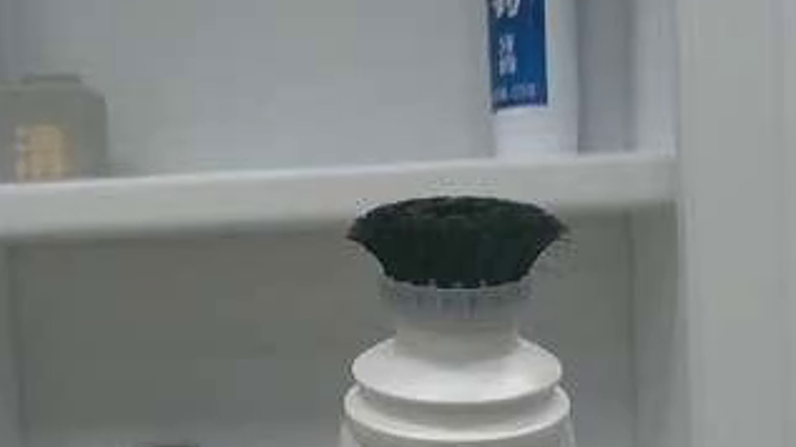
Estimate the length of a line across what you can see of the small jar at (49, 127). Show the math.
Real span ≈ 3.7 cm
Opposite edges: (1, 130), (106, 125)
Apparent span = √((106 − 1)² + (130 − 125)²) = 105 px
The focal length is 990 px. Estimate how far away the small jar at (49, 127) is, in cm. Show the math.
Distance from the camera = focal length × real span ÷ apparent span = 990 × 3.7 ÷ 105 = 34.9 cm
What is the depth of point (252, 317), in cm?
42.0
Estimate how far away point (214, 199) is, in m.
0.32
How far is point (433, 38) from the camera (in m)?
0.40
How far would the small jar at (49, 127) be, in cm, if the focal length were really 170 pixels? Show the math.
Distance from the camera = focal length × real span ÷ apparent span = 170 × 3.7 ÷ 105 = 6.0 cm
